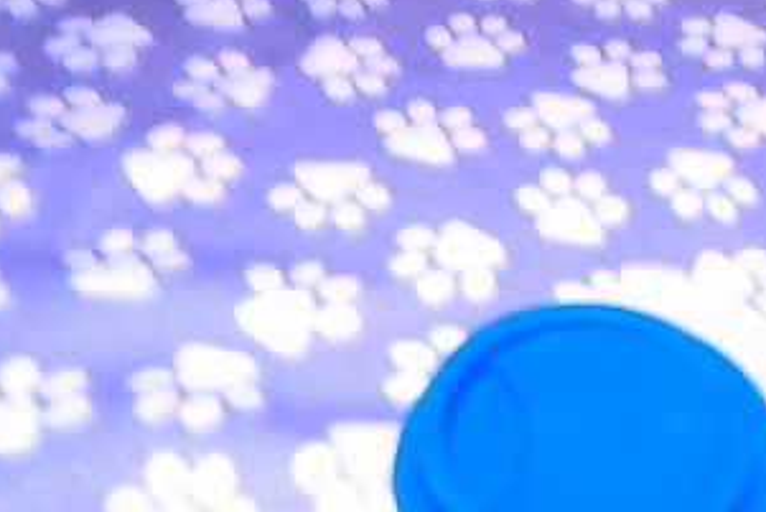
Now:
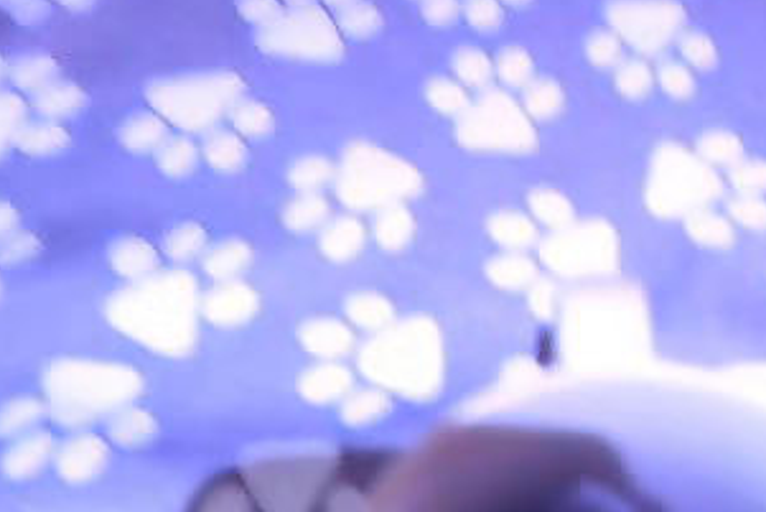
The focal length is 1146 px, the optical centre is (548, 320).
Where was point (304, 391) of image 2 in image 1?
[388, 390]
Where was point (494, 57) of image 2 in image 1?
[575, 177]
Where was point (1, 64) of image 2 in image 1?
[181, 137]
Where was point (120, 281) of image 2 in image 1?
[252, 293]
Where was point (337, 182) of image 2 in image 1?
[436, 246]
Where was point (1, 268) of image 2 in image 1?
[158, 273]
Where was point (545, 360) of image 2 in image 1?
hidden
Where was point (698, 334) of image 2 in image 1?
hidden
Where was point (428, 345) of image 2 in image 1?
hidden
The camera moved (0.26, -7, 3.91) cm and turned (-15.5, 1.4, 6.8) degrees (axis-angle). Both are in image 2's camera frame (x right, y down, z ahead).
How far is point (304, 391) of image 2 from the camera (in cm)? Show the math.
In image 1: (388, 390)
Lens distortion: small
With the camera's turn undone = (388, 390) rotated by (15.5, -1.4, -6.8) degrees = (347, 98)
Shift in y = 98 − 391 = -293 px
Pixels from centre = 98 − 320 = -222 px
Depth = (focal length × move down − pixels from centre × move ahead) / shift = (1146 × (-7) − (-222) × 3.91) / (-293) = (-8022 − (-868.02)) / (-293) = -7153.98 / (-293) = 24.4 cm
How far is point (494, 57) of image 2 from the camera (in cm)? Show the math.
In image 1: (575, 177)
Lens distortion: small
With the camera's turn undone = (575, 177) rotated by (15.5, -1.4, -6.8) degrees = (510, -157)
Shift in y = -157 − 57 = -214 px
Pixels from centre = -157 − 320 = -477 px
Depth = (focal length × move down − pixels from centre × move ahead) / shift = (1146 × (-7) − (-477) × 3.91) / (-214) = (-8022 − (-1865.07)) / (-214) = -6156.93 / (-214) = 28.8 cm
